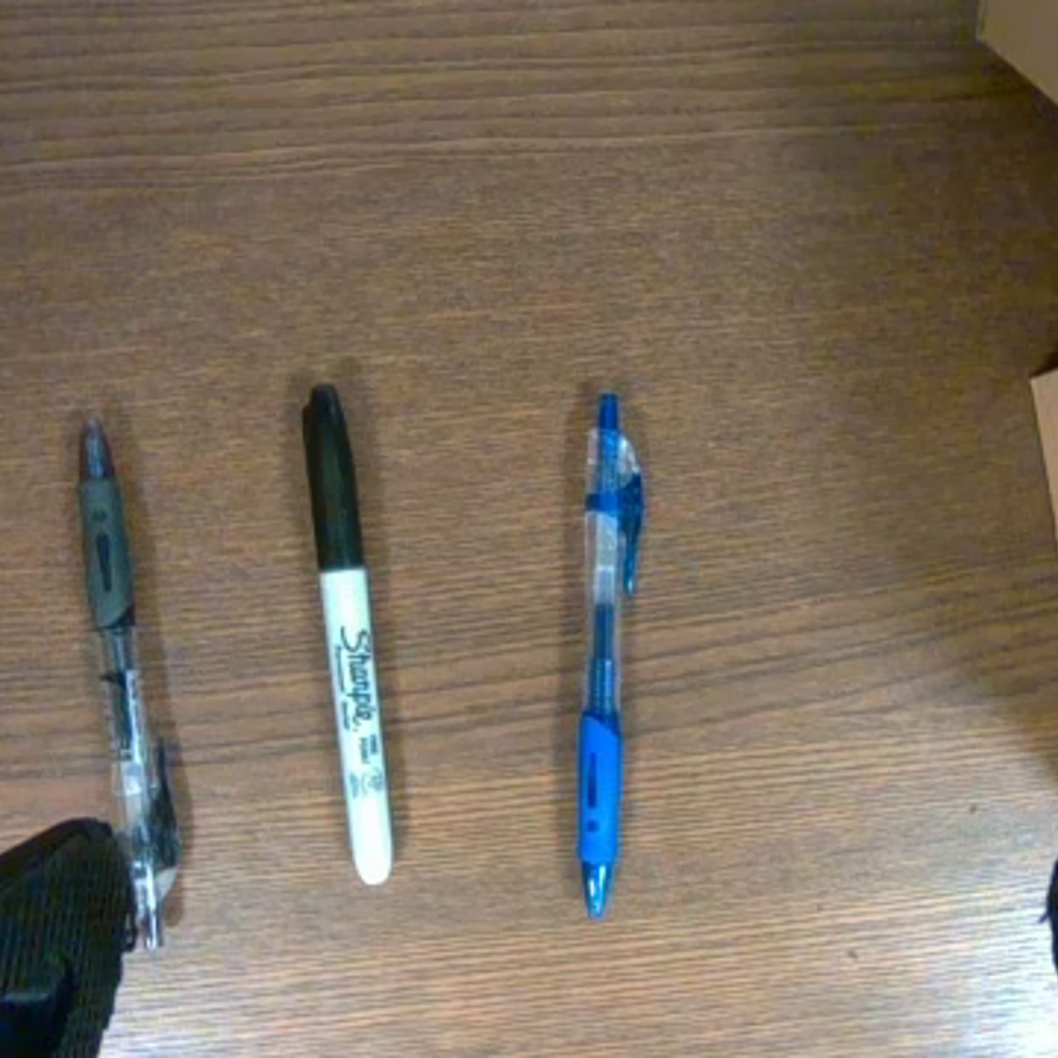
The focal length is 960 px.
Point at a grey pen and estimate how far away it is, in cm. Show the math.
Location: (139, 762)
Opposite edges: (96, 420), (160, 945)
Size in the image = sqrt((160 - 96)^2 + (945 - 420)^2) = 529 px
Real size ≈ 14.7 cm
Depth = focal length * real size / size in the image = 960 * 14.7 / 529 = 26.7 cm
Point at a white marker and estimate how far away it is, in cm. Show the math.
Location: (327, 445)
Opposite edges: (321, 386), (376, 882)
Size in the image = sqrt((376 - 321)^2 + (882 - 386)^2) = 499 px
Real size ≈ 13.7 cm
Depth = focal length * real size / size in the image = 960 * 13.7 / 499 = 26.4 cm
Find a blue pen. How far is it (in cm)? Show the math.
Location: (615, 483)
Opposite edges: (600, 915), (617, 419)
Size in the image = sqrt((617 - 600)^2 + (915 - 419)^2) = 496 px
Real size ≈ 13.8 cm
Depth = focal length * real size / size in the image = 960 * 13.8 / 496 = 26.7 cm
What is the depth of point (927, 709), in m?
0.275
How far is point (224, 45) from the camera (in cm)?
27.0
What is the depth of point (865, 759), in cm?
27.4
